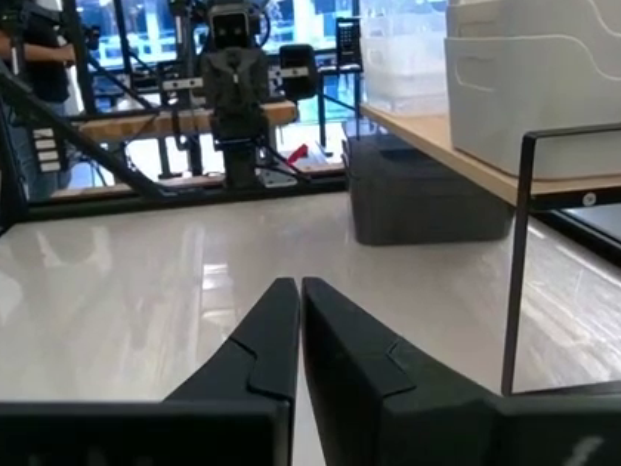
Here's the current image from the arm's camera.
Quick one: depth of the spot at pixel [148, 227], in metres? 0.658 metres
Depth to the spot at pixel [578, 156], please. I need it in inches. 10.7 inches
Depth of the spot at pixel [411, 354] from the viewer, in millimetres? 75 millimetres
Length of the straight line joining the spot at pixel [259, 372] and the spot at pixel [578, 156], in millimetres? 260 millimetres
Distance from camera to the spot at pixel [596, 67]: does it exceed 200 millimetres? yes
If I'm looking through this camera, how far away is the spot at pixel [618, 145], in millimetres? 272 millimetres
